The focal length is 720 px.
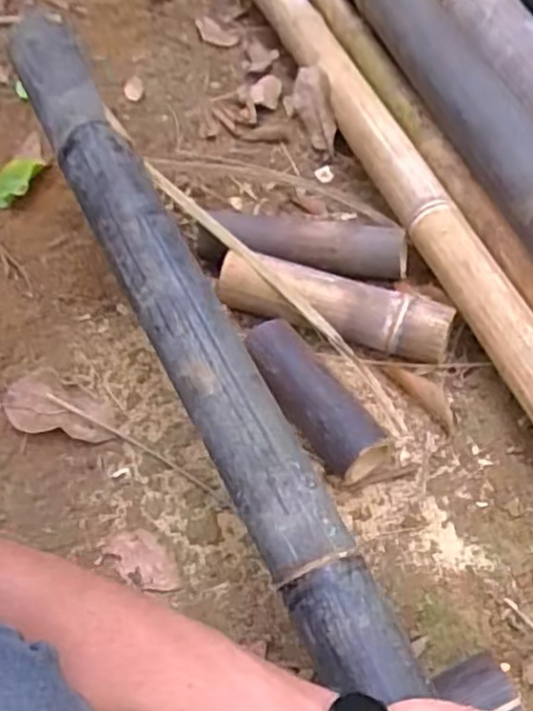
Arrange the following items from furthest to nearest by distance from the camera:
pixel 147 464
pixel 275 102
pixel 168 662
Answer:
pixel 275 102 > pixel 147 464 > pixel 168 662

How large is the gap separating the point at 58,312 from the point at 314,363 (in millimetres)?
310

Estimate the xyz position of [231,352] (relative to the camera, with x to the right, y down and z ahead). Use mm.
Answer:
(-25, 1, 567)

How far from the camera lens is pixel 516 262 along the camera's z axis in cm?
75.7

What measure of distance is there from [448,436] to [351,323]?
0.507 feet

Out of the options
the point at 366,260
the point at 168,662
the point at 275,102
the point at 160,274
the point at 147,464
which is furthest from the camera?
the point at 275,102

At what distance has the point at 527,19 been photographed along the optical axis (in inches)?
37.79

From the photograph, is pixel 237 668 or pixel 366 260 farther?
pixel 366 260

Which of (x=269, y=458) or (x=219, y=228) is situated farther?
(x=219, y=228)

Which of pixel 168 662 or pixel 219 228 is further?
pixel 219 228

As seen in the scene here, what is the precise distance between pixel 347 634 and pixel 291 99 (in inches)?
30.08

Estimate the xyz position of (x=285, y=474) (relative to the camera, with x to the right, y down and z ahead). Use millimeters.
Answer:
(14, 87, 512)

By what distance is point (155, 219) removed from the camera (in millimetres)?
651

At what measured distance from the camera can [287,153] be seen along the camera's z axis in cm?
98.9

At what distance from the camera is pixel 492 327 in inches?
28.41

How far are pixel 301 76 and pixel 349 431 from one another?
1.777 feet

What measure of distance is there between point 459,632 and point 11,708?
47.2 cm

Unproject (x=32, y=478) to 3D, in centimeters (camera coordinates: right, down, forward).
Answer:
(-23.5, 12.9, 75.3)

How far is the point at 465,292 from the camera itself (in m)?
0.742

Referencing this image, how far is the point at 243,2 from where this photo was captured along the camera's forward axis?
1.221 metres

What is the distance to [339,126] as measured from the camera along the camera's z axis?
3.092 feet

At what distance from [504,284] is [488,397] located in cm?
11.7

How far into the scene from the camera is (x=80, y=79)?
75.7 cm
